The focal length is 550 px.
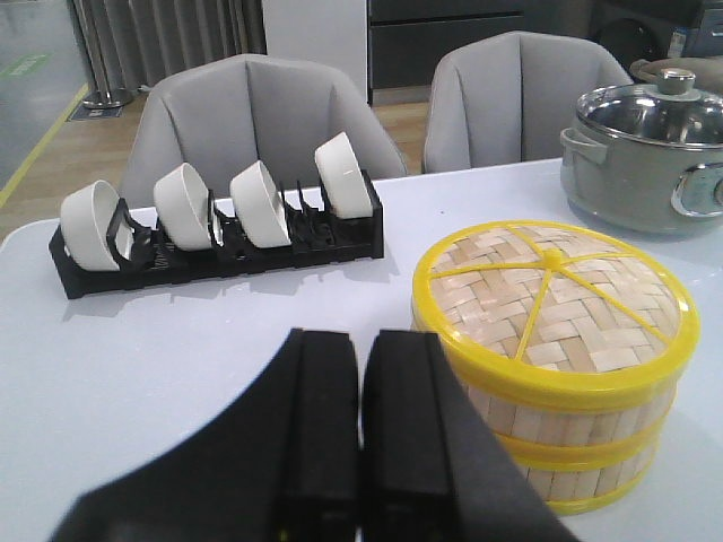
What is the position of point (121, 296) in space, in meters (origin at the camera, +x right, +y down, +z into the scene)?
(-0.297, 0.062, 0.687)

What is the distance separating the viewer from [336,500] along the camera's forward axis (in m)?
0.069

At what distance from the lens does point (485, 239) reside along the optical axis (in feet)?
1.659

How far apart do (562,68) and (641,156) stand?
1.549ft

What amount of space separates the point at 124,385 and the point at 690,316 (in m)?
0.516

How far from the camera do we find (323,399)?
0.088 meters

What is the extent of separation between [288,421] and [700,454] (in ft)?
1.709

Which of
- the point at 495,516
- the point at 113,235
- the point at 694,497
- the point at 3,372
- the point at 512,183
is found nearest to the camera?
the point at 495,516

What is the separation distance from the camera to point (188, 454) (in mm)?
71

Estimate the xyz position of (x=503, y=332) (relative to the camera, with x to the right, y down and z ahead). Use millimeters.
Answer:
(102, 63, 403)

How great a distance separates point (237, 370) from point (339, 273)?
196 mm

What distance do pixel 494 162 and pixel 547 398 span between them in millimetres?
802

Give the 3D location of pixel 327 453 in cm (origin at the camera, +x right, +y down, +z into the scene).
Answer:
(-0.5, 2.9, 7.7)

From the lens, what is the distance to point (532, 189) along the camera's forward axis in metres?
0.898

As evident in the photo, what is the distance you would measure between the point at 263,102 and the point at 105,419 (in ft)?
2.114

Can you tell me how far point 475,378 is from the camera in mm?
397

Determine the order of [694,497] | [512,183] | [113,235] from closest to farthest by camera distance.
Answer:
1. [694,497]
2. [113,235]
3. [512,183]

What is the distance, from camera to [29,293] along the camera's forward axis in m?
0.698

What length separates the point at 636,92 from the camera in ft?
2.585

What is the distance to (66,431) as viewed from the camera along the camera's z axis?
518 mm

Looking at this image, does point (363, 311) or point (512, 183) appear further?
point (512, 183)

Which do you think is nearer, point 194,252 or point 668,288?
point 668,288

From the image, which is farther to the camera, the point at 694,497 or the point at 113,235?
the point at 113,235
